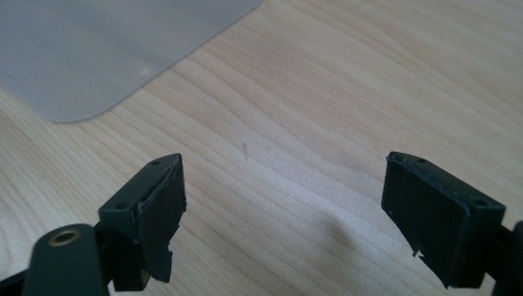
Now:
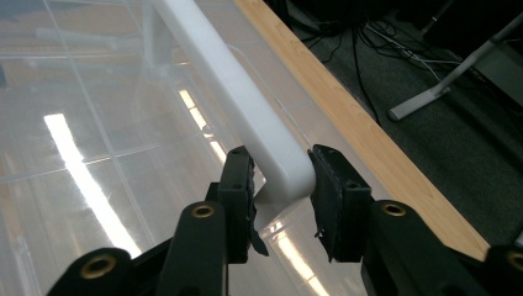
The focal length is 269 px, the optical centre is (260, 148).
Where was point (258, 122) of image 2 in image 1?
moved
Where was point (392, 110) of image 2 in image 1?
out of view
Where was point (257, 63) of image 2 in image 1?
out of view
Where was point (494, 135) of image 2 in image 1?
out of view
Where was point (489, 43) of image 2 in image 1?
out of view
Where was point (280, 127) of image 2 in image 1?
moved
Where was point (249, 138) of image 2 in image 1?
moved
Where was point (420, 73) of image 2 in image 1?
out of view
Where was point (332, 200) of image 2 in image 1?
on the gripper
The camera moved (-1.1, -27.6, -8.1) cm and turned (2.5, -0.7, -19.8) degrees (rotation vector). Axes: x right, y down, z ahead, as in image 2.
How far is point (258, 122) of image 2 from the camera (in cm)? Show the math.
Same point in image 1: it moved, so can't triangulate
Estimated depth ≈ 9.7 cm
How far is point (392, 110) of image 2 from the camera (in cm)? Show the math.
Same point in image 1: out of view, so can't triangulate
Estimated depth ≈ 137.7 cm
